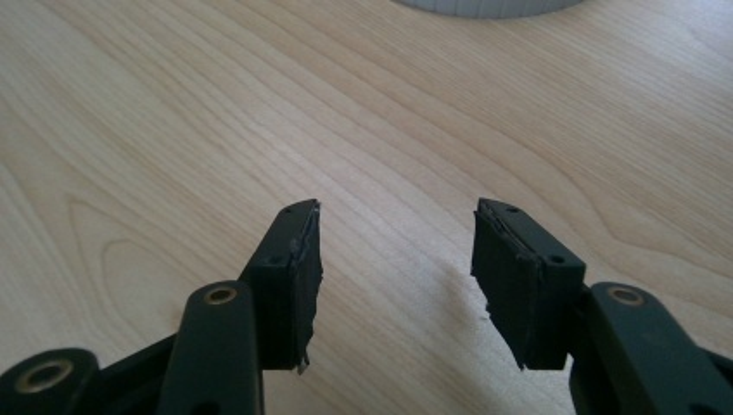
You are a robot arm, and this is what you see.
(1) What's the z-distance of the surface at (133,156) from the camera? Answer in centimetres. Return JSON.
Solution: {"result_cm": 16.1}
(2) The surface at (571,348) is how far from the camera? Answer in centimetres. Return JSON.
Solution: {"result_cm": 7.3}
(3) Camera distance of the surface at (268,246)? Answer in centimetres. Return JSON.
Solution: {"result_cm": 7.8}
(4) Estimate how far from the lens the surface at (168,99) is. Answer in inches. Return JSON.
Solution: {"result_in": 6.8}
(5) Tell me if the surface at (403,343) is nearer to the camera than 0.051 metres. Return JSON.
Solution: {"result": false}
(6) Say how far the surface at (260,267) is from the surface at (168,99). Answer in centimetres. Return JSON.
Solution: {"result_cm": 13.8}
